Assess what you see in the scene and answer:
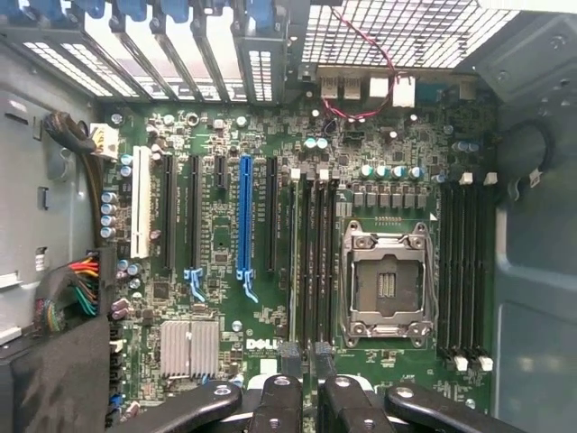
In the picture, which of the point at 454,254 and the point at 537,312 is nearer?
the point at 537,312

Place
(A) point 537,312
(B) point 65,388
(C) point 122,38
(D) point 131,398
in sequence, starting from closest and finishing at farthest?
(C) point 122,38, (B) point 65,388, (A) point 537,312, (D) point 131,398

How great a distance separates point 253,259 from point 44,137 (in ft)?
0.55

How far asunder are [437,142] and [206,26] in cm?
20.5

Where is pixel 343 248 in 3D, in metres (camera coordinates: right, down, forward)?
(0.045, 0.022, 0.286)

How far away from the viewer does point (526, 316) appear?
10.25 inches

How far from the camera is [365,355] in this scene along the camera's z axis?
293mm

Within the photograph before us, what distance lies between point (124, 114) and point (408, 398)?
285 millimetres

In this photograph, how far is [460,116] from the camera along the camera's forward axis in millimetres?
296

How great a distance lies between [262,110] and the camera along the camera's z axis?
0.29 meters

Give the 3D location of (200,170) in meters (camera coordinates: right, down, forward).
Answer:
(-0.069, -0.040, 0.283)

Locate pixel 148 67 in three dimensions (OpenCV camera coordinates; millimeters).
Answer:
(-87, -96, 220)

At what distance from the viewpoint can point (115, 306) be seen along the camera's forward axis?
274 mm

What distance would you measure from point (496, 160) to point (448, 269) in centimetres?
10.1

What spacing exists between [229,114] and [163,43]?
4.02 inches

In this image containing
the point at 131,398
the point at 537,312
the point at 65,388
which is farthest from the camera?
the point at 131,398

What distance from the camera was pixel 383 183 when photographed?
29.3 cm

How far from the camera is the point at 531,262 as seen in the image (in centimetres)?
26.0

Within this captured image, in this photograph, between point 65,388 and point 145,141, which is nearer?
point 65,388

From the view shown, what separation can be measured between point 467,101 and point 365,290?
169mm

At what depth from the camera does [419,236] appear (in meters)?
0.29

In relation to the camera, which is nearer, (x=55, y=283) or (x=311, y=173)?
(x=55, y=283)

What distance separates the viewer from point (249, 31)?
180 millimetres
